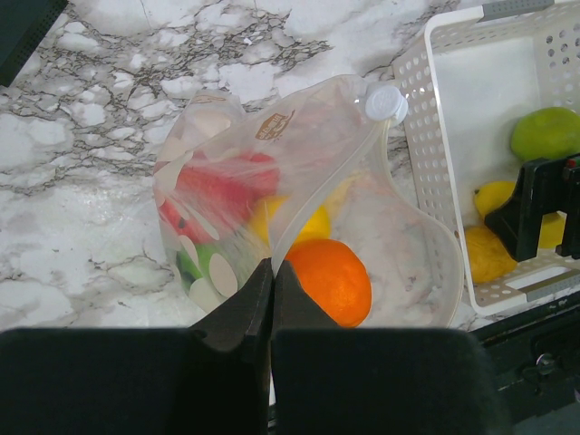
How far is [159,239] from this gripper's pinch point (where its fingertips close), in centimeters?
25.9

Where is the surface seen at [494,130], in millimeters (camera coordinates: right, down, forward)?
(247, -112, 432)

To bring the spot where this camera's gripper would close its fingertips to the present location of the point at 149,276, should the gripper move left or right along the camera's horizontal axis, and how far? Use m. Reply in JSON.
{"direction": "left", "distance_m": 0.145}

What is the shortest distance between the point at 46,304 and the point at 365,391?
42.0 cm

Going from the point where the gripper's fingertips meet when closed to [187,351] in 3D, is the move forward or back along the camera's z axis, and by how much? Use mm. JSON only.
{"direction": "back", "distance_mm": 113}

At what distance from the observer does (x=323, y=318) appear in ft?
0.277

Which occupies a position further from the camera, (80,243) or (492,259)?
(492,259)

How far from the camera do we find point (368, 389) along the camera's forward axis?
0.030 meters

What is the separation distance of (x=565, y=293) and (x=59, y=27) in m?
0.679

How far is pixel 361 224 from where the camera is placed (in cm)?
41.4

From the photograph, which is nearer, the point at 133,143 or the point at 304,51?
the point at 133,143

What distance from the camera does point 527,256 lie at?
34.1 centimetres

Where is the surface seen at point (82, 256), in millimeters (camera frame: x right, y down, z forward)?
(-214, 36, 358)

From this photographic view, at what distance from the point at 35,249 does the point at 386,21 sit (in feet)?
1.456

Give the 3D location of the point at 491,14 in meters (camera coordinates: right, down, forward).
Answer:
(0.188, -0.196, 0.332)

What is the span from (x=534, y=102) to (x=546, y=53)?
0.055m

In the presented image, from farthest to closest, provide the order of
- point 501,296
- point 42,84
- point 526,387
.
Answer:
point 526,387, point 501,296, point 42,84

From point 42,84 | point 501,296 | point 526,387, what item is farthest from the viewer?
point 526,387

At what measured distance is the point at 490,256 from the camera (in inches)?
15.05

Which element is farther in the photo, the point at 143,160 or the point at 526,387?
the point at 526,387

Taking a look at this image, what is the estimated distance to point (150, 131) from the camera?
35.9cm

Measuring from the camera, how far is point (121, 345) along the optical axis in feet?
0.105

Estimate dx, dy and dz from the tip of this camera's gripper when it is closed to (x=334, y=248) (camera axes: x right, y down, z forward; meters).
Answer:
(0.038, 0.001, 0.113)

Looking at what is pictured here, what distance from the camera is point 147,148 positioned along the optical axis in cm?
36.0

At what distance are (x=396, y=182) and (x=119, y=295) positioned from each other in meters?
0.331

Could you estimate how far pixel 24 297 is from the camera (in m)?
0.351

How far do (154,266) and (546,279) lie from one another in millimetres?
426
